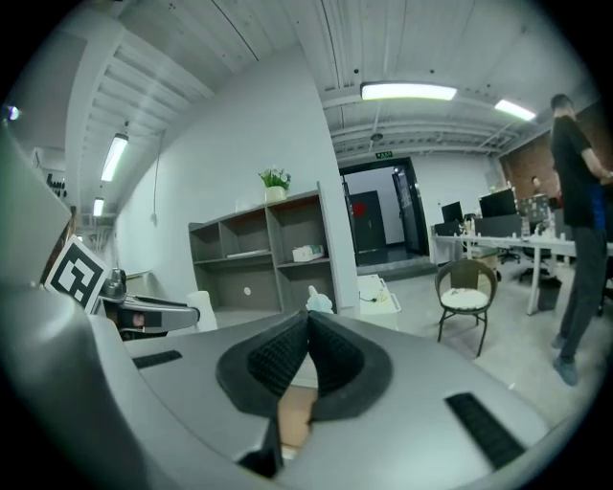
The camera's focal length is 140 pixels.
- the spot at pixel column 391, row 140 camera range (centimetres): 237
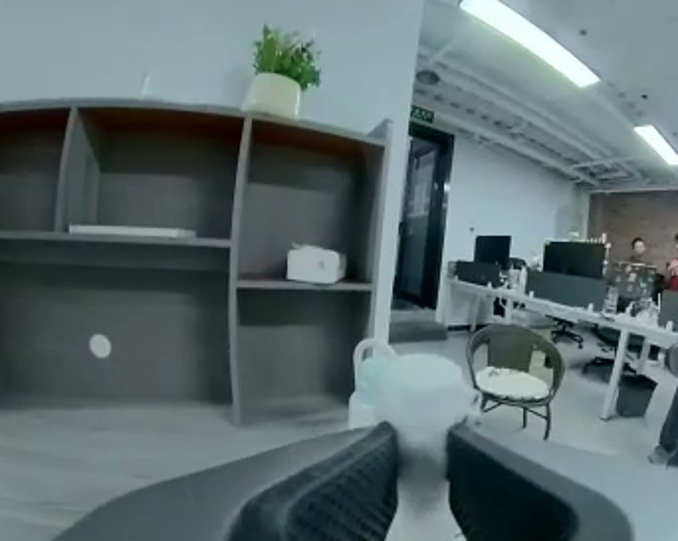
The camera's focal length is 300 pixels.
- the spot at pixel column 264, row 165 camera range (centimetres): 60
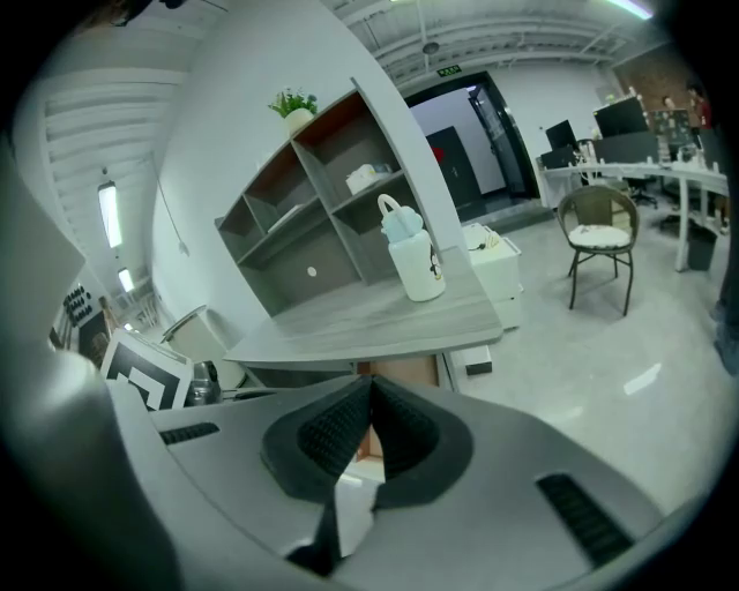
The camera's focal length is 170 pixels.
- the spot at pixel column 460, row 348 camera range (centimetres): 21
